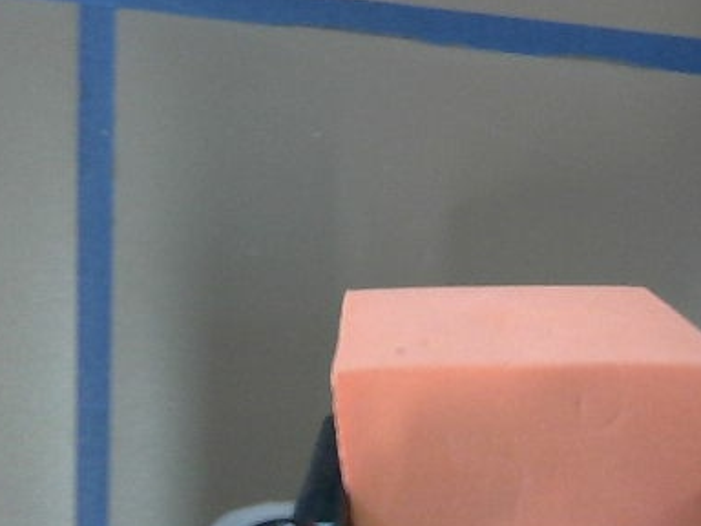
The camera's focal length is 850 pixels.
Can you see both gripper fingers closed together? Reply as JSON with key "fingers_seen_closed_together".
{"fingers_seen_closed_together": false}

How do the spot at column 616, row 174 and the spot at column 491, row 472 compare, which is closer to the camera?
spot at column 491, row 472

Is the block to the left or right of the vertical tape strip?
The block is to the right of the vertical tape strip.

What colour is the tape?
Blue

Guess how far the orange block at pixel column 533, row 486 is from the lens. [inches] Just the number.
4.9

